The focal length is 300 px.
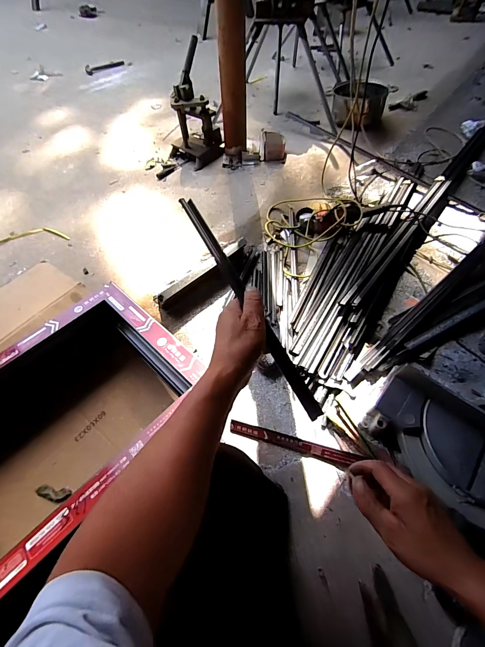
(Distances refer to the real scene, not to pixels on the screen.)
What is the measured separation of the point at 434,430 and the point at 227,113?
4.663 ft

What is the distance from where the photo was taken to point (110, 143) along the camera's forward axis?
165.2cm

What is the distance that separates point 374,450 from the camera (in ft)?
2.46

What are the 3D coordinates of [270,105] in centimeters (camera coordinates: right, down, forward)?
(17.0, -130.7, 179.0)

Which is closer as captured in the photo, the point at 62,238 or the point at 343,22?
the point at 62,238

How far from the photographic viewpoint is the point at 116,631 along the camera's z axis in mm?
204

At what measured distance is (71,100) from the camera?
2021 mm

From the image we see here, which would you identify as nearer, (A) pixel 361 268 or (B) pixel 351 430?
(B) pixel 351 430

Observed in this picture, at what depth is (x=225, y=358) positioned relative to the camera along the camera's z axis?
0.35 metres

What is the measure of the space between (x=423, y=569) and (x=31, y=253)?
1417 millimetres

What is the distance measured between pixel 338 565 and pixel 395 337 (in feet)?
1.97

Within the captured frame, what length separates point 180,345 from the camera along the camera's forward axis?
2.187 feet

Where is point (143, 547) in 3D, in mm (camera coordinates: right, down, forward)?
(-82, 186, 248)

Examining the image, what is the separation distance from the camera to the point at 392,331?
937 millimetres

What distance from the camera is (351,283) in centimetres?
100.1

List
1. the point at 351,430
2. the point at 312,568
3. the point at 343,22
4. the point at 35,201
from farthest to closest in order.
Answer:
the point at 343,22 > the point at 35,201 > the point at 351,430 > the point at 312,568

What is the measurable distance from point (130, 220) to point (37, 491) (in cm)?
98.3

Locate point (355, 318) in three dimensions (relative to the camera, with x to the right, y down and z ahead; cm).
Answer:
(35.5, -1.6, 93.6)

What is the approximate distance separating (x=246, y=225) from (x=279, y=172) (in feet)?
1.25

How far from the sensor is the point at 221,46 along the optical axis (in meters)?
1.15

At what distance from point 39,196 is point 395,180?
169.1 cm

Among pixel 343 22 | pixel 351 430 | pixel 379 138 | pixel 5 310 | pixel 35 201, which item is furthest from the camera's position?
pixel 343 22

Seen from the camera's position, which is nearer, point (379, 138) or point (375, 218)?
point (375, 218)
